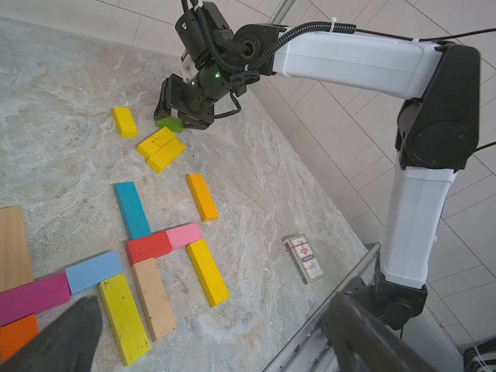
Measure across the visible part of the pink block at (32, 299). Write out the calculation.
Actual span ≈ 3.0 cm
Opposite edges: (27, 284), (37, 313)
Span in pixels = √((37 − 27)² + (313 − 284)²) = 31 px
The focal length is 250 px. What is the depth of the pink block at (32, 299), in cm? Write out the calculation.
Distance from the camera = focal length × actual span / span in pixels = 250 × 3.0 / 31 = 24.2 cm
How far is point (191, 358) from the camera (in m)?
0.31
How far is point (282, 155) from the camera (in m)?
0.73
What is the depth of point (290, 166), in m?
0.71
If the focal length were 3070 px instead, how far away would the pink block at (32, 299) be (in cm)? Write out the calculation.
Distance from the camera = focal length × actual span / span in pixels = 3070 × 3.0 / 31 = 297.1 cm
